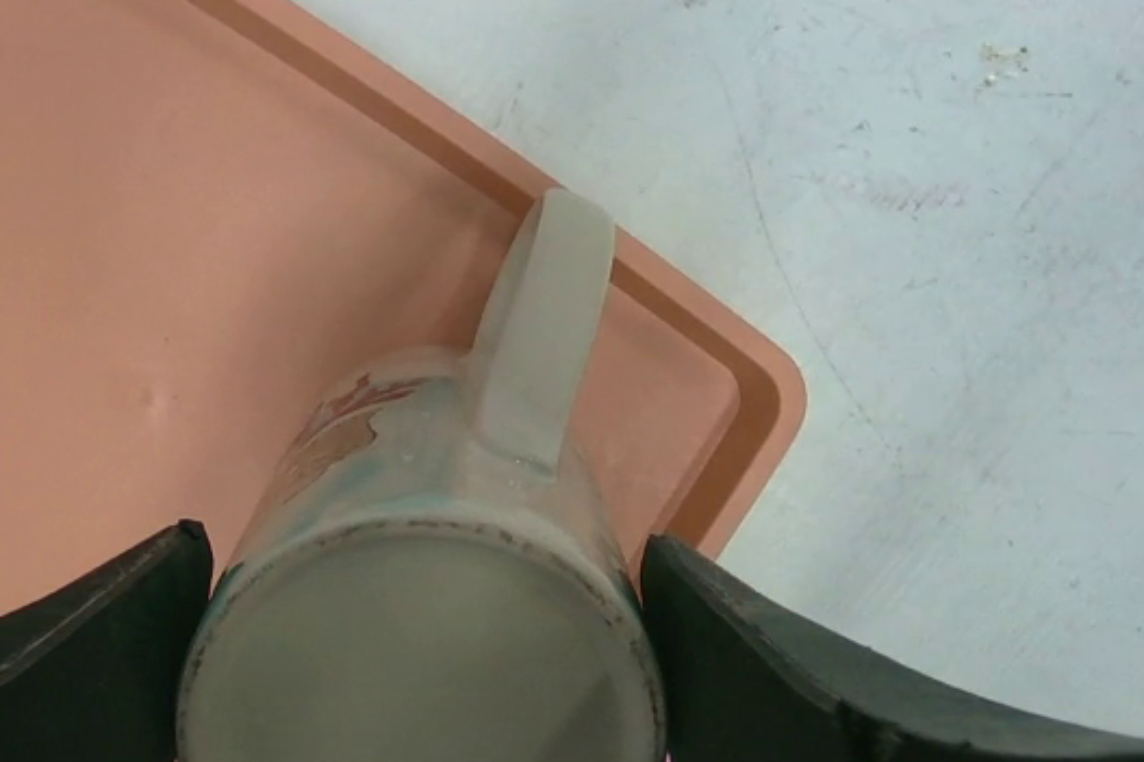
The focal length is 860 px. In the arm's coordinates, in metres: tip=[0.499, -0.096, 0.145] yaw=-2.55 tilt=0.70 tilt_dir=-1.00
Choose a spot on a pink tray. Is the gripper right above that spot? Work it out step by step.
Pink tray: at (96, 205)
Spot straight below the gripper: (422, 553)
Offset right in the picture ≈ -0.097 m
Offset up in the picture ≈ 0.069 m
Picture right, in the arm's axes = (cos(yaw), sin(yaw)) = (cos(-2.55), sin(-2.55)) = (-0.830, -0.558)
Picture up, in the arm's axes = (-sin(yaw), cos(yaw)) = (0.558, -0.830)
Move = offset right × picture right + offset up × picture up = -0.097 × (-0.830, -0.558) + 0.069 × (0.558, -0.830) = (0.119, -0.003) m
New position = tip + move = (0.499, -0.096) + (0.119, -0.003) = (0.618, -0.099) m
Distance to move = √(0.119² + (-0.003)²) = 0.119 m
Lined up (within 0.02 m)? 0.119 ≥ 0.02, so no
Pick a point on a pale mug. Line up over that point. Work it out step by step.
Pale mug: at (420, 721)
Spot straight below the gripper: (422, 553)
Offset right in the picture ≈ 0.000 m
Offset up in the picture ≈ -0.012 m
Picture right, in the arm's axes = (cos(yaw), sin(yaw)) = (cos(-2.55), sin(-2.55)) = (-0.830, -0.558)
Picture up, in the arm's axes = (-sin(yaw), cos(yaw)) = (0.558, -0.830)
Move = offset right × picture right + offset up × picture up = 0.000 × (-0.830, -0.558) + (-0.012) × (0.558, -0.830) = (-0.007, 0.010) m
New position = tip + move = (0.499, -0.096) + (-0.007, 0.010) = (0.492, -0.086) m
Distance to move = √((-0.007)² + 0.010²) = 0.012 m
Lined up before the move (within 0.02 m)? 0.012 < 0.02, so yes
